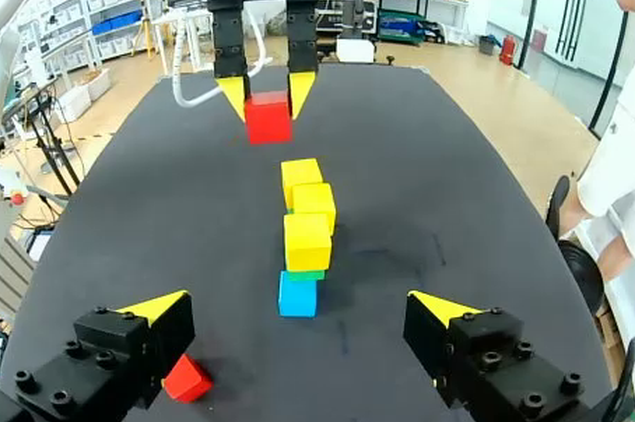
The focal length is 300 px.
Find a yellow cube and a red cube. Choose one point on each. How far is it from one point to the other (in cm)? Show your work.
Yellow cube: pixel (308, 241), depth ≈ 19.3 cm
Red cube: pixel (267, 111), depth ≈ 19.9 cm
Difference across the image ≈ 9.3 cm
Depth difference = 19.9 − 19.3 = 0.6 cm
Total distance = √(difference across the image² + depth difference²) = √(9.3² + 0.6²) = 9.3 cm
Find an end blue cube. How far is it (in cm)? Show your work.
Position in the image: (295, 294)
Opposite edges: (278, 293), (316, 295)
Apparent size = √((316 − 278)² + (295 − 293)²) = 38 px
True size ≈ 3.0 cm
Distance from the camera = focal length × true size / apparent size = 300 × 3.0 / 38 = 23.7 cm
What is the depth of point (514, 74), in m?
3.02
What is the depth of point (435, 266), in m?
0.28
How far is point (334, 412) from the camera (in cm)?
17.9
